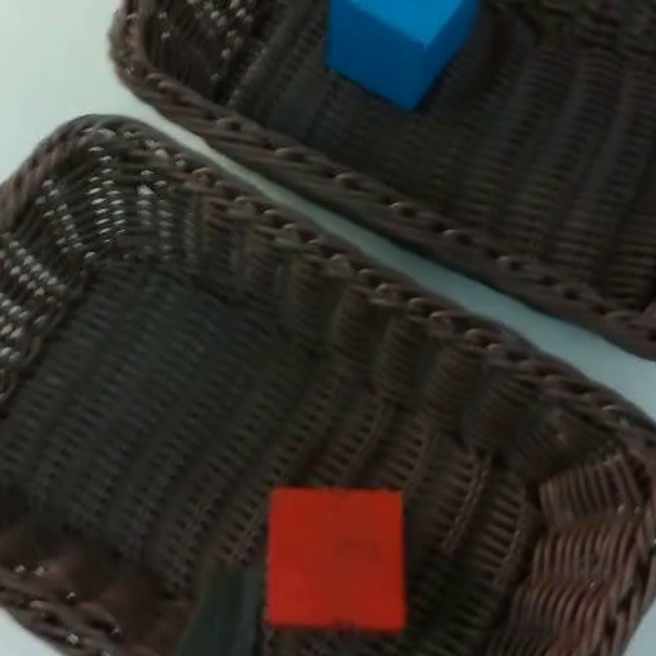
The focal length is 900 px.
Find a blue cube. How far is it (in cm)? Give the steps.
Pixel: (390, 45)
Edge pixels: (328, 54), (456, 54)
Span in the image = 456 - 328 = 128 px
Actual span ≈ 6.0 cm
Depth = focal length · actual span / span in the image = 900 · 6.0 / 128 = 42.2 cm
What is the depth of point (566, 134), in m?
0.419
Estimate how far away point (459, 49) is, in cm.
43.1
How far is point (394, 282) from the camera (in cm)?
35.7
